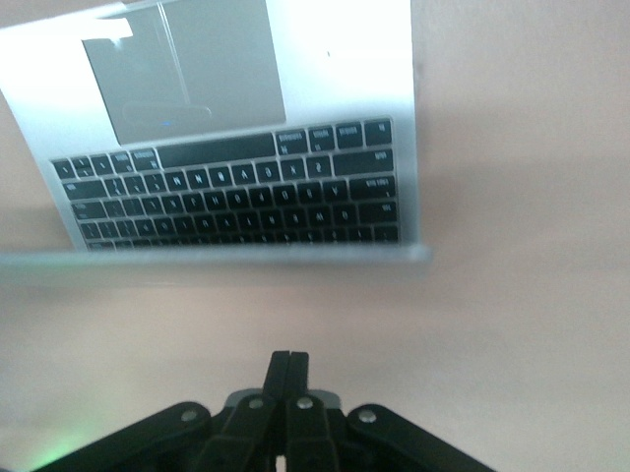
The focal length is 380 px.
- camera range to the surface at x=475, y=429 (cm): 35
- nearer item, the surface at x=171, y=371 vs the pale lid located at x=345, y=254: pale lid located at x=345, y=254
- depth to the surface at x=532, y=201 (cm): 26
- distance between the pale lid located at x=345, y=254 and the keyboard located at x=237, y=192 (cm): 9
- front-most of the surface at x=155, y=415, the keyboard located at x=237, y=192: surface at x=155, y=415
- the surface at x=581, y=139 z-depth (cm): 23
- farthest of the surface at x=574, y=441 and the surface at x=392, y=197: surface at x=574, y=441
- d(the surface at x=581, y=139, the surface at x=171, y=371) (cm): 40
